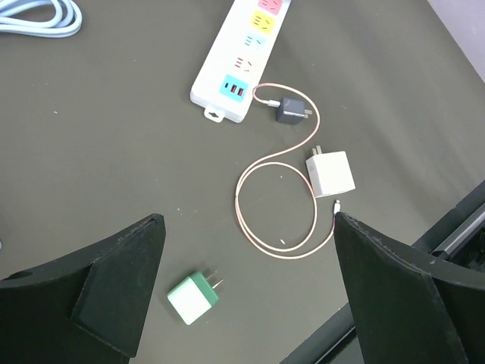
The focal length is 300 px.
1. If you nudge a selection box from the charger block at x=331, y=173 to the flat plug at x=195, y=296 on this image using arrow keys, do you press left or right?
Left
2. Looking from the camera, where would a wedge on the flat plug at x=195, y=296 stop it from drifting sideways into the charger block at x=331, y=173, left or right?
Right
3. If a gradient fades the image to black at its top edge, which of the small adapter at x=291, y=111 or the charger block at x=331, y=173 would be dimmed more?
The small adapter
